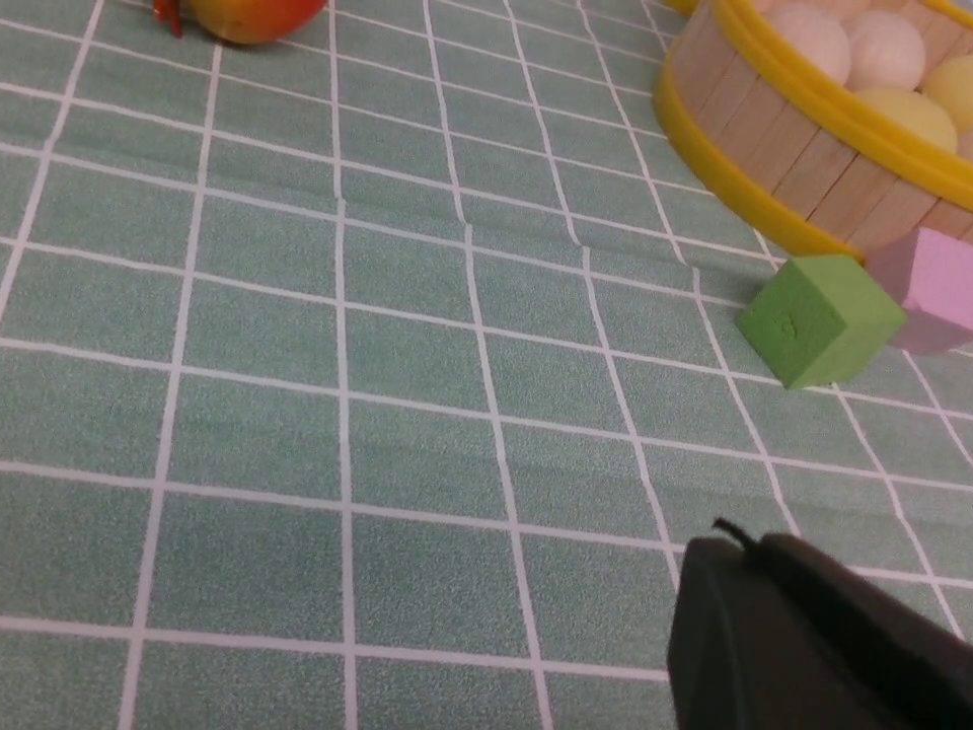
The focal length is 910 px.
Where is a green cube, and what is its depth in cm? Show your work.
Location: (821, 317)
Endpoints: (770, 369), (867, 273)
Size in pixels = √((867 − 770)² + (369 − 273)²) = 136 px
Real size ≈ 4.9 cm
Depth = focal length × real size / size in pixels = 910 × 4.9 / 136 = 32.8 cm
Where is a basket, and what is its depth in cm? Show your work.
Location: (808, 163)
Endpoints: (788, 251), (878, 116)
Size in pixels = √((878 − 788)² + (251 − 116)²) = 162 px
Real size ≈ 6.4 cm
Depth = focal length × real size / size in pixels = 910 × 6.4 / 162 = 36.0 cm
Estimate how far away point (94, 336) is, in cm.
25.3
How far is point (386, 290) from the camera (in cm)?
30.4
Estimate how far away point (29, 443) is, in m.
0.225
